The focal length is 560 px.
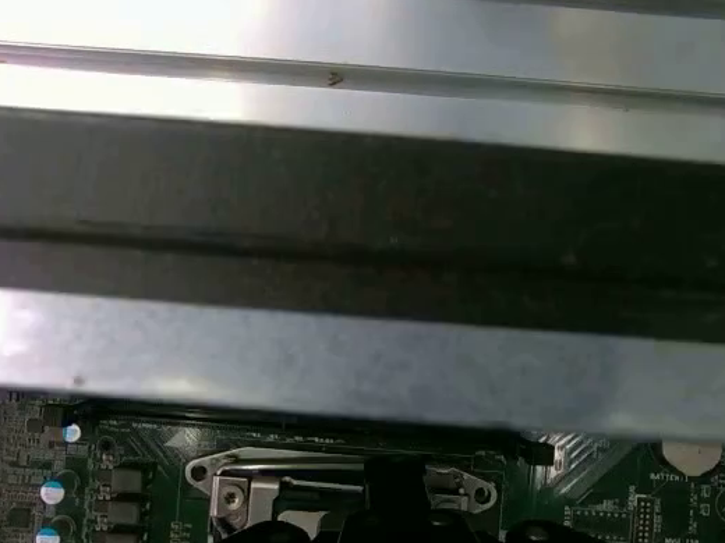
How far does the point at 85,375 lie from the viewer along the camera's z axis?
3.6cm

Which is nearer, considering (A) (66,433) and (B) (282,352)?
(B) (282,352)

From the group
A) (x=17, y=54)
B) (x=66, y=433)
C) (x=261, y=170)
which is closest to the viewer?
(x=261, y=170)

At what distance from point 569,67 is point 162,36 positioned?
0.160m

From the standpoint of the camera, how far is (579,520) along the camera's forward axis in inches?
7.20

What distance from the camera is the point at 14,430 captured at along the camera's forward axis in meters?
0.183

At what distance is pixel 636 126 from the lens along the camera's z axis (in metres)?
0.215

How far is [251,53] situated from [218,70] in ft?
0.048

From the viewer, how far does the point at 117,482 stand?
17.7cm

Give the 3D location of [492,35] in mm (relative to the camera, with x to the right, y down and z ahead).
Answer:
(51, -93, 216)

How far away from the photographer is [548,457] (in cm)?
17.2

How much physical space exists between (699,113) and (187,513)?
0.784 ft

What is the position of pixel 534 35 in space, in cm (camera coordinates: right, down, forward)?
(6.7, -9.3, 21.6)

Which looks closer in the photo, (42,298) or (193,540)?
(42,298)

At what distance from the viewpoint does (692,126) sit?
0.215m

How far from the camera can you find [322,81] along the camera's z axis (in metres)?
0.216

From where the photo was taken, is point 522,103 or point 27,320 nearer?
point 27,320

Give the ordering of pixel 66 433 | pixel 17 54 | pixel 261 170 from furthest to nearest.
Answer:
1. pixel 17 54
2. pixel 66 433
3. pixel 261 170

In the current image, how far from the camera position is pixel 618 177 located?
36mm

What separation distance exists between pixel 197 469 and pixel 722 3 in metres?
0.264

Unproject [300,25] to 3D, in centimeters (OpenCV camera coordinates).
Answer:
(-2.4, -9.7, 21.6)

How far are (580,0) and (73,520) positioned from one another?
0.870 feet
